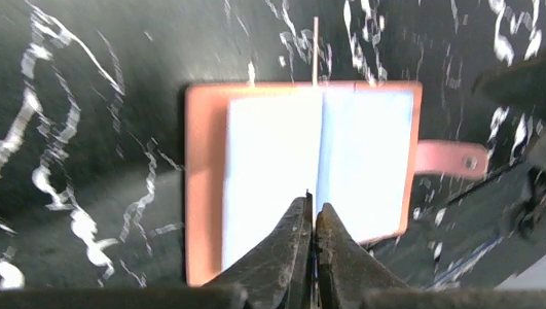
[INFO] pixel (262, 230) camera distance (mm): 236
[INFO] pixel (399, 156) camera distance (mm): 282
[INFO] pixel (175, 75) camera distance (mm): 206
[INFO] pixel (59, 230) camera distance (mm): 198
